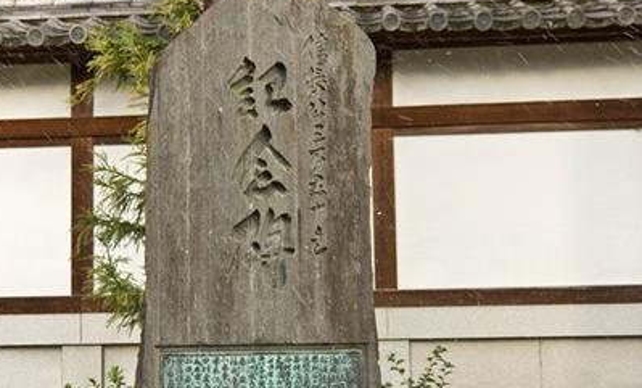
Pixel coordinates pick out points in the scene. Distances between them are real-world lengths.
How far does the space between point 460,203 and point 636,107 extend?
195cm

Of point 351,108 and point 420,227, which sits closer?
point 351,108

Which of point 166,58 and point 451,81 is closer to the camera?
point 166,58

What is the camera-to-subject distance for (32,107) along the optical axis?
10.6 m

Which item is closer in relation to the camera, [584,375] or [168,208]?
[168,208]

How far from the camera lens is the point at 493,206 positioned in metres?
10.4

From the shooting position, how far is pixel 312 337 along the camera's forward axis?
6218 mm

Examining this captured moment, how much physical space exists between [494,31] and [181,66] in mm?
4343

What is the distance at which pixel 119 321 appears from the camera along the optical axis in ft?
32.0

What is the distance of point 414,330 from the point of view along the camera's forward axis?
10.1 m

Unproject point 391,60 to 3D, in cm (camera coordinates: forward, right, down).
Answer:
(1061, 71, -134)

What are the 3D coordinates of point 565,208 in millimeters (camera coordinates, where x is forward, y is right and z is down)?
(10345, 2392, 145)

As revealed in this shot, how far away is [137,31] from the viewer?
8927 millimetres

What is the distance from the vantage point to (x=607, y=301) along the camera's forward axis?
400 inches

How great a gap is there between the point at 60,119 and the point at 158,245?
4687mm

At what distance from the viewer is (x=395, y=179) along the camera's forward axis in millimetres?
10419

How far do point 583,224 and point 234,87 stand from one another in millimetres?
5081

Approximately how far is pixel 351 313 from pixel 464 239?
14.1ft

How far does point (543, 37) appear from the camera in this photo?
1035 centimetres

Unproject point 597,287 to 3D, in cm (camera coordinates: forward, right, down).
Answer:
(1020, 267, 90)

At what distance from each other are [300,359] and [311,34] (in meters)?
1.98
